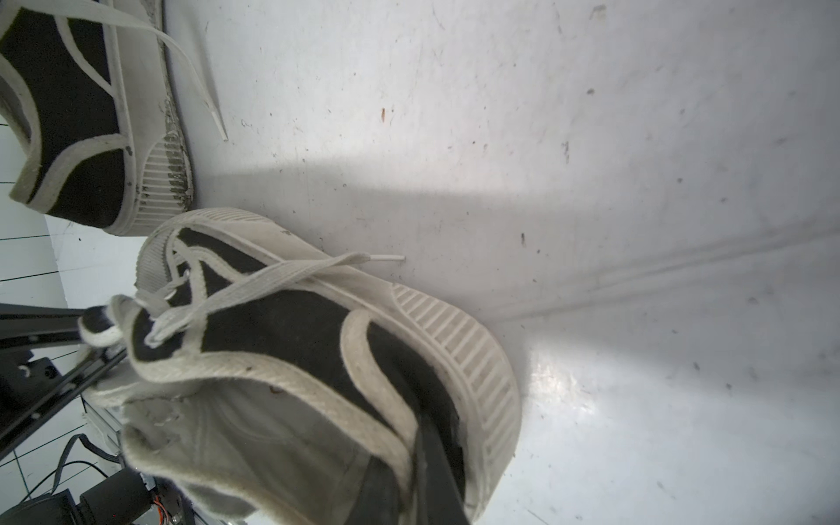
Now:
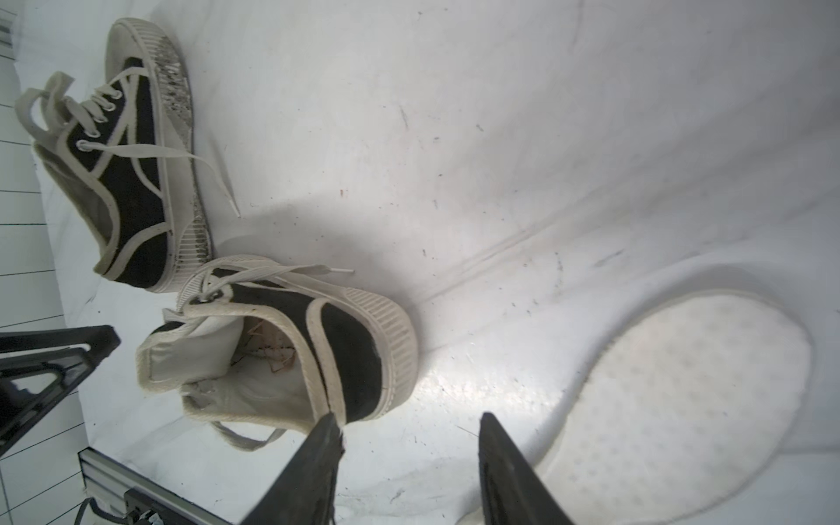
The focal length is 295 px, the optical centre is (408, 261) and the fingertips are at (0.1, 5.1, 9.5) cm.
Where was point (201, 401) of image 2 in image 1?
[155, 438]
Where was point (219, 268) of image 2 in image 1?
[189, 229]
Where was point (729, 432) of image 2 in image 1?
out of view
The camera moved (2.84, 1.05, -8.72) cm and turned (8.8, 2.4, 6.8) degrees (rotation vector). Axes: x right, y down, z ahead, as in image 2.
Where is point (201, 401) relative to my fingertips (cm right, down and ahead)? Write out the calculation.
Match in image 1: (155, 438)
Lens distortion: small
Without the rotation = (155, 438) rotated by (-8.8, -2.4, -6.8) degrees = (128, 552)
Disparity in y = 552 - 401 = 151 px
Pixels from centre = 552 - 261 = 291 px
Depth = (focal length * move down - pixels from centre * move ahead) / disparity = (295 * 1.05 - 291 * (-8.72)) / 151 = (309.75 - (-2537.52)) / 151 = 2847.27 / 151 = 18.9 cm
Right of the camera: about -13.3 cm
Down from the camera: about 8.4 cm
Offset = (right, down, depth) - fingertips = (-13.3, 8.4, 18.9) - (0.1, 5.1, 9.5) = (-13.4, 3.3, 9.4) cm
Is that point where the fingertips would close? no
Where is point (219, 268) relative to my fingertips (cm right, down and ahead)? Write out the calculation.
Match in image 1: (189, 229)
Lens distortion: small
Without the rotation = (189, 229) rotated by (-8.8, -2.4, -6.8) degrees = (169, 302)
Disparity in x = 169 - 219 = -50 px
Pixels from centre = 169 - 408 = -239 px
Depth = (focal length * move right - pixels from centre * move ahead) / disparity = (295 * 2.84 - (-239) * (-8.72)) / (-50) = (837.8 - 2084.08) / (-50) = -1246.28 / (-50) = 24.9 cm
Right of the camera = (x - centre x) * depth / focal length = (219 - 408) * 24.9 / 295 = -16.0 cm
Down from the camera = (y - centre y) * depth / focal length = (268 - 261) * 24.9 / 295 = 0.6 cm
Offset = (right, down, depth) - fingertips = (-16.0, 0.6, 24.9) - (0.1, 5.1, 9.5) = (-16.1, -4.5, 15.4) cm
Is that point where the fingertips would close? no
